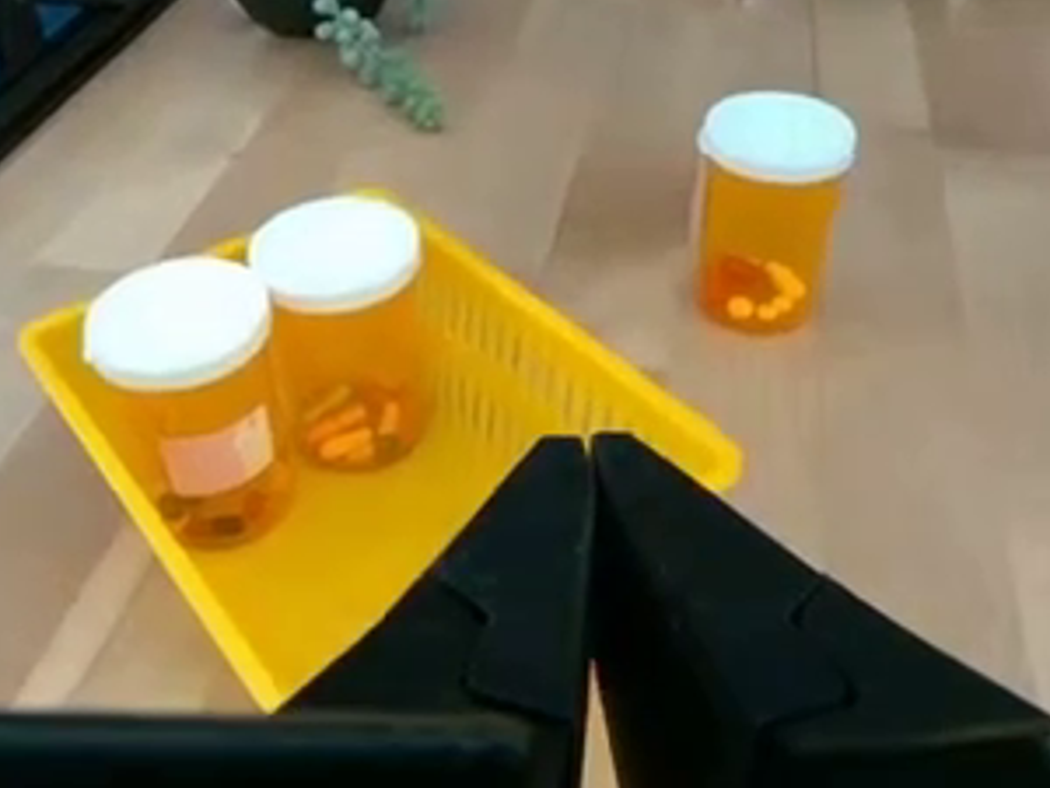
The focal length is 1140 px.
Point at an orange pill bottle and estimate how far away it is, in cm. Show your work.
Position in the image: (778, 138)
Opposite edges: (761, 332), (782, 91)
Apparent span = sqrt((782 - 761)^2 + (332 - 91)^2) = 242 px
Physical span: about 7.6 cm
Distance = focal length * physical span / apparent span = 1140 * 7.6 / 242 = 35.8 cm
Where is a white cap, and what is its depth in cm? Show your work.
Position in the image: (337, 246)
Opposite edges: (250, 255), (418, 255)
Apparent span = 418 - 250 = 168 px
Physical span: about 4.4 cm
Distance = focal length * physical span / apparent span = 1140 * 4.4 / 168 = 29.9 cm
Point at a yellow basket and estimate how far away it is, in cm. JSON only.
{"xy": [288, 593], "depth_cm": 29.1}
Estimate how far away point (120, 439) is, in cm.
28.9
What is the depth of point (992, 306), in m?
0.373
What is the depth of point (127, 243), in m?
0.427
